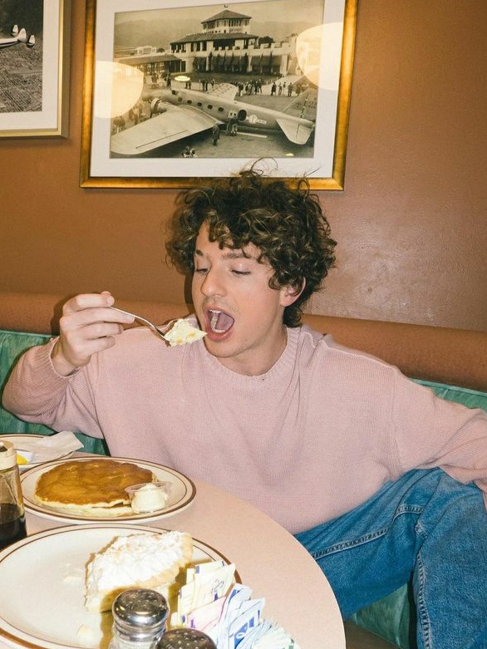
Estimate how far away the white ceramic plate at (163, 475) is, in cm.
112.7
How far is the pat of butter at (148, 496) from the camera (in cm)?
108.1
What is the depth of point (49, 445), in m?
1.441
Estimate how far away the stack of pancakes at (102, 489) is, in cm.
113.7
